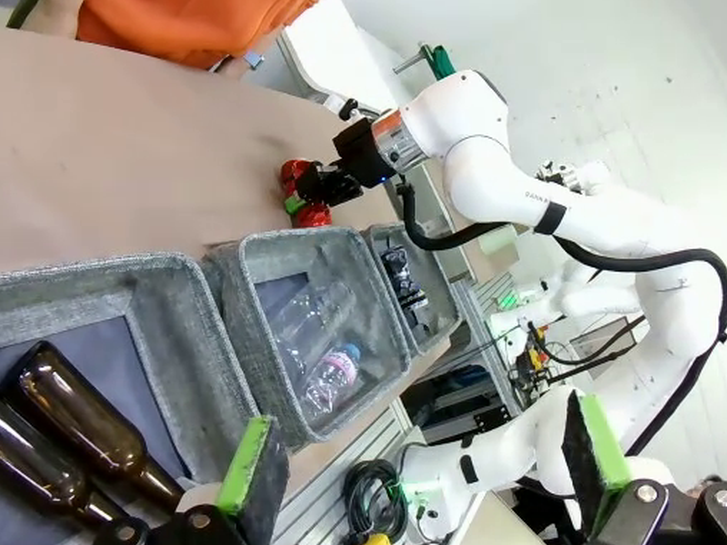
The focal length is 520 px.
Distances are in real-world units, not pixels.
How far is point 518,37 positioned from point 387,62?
1466 millimetres

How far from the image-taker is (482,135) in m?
0.645

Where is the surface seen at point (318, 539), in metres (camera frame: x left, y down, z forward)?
(0.067, 0.425, 0.747)

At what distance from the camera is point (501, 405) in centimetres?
224.0

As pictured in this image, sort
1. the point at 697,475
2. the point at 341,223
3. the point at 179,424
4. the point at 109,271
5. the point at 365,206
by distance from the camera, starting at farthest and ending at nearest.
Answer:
1. the point at 697,475
2. the point at 365,206
3. the point at 341,223
4. the point at 179,424
5. the point at 109,271

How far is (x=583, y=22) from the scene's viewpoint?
9.799 ft

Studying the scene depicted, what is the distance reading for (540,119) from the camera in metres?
3.187

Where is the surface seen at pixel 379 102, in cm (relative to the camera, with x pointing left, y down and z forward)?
(-5.4, -51.7, 151.9)

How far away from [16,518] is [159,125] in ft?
1.605

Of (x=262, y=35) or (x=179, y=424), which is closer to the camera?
(x=179, y=424)

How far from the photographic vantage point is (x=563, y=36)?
306.1 cm

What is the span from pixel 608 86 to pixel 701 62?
69.7 centimetres

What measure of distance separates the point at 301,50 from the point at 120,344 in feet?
3.078

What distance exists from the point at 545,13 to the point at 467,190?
10.408 ft

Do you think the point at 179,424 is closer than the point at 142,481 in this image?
No

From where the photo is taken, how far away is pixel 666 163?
2845 millimetres

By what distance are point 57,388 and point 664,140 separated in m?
3.423

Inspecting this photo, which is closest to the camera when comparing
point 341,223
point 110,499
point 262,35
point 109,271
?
point 110,499

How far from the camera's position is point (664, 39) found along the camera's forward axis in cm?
276.2

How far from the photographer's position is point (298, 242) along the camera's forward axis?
2.133 ft

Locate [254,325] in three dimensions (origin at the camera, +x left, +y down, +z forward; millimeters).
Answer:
(104, 50, 483)

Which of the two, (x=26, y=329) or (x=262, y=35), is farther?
(x=262, y=35)

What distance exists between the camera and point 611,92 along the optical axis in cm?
296.2
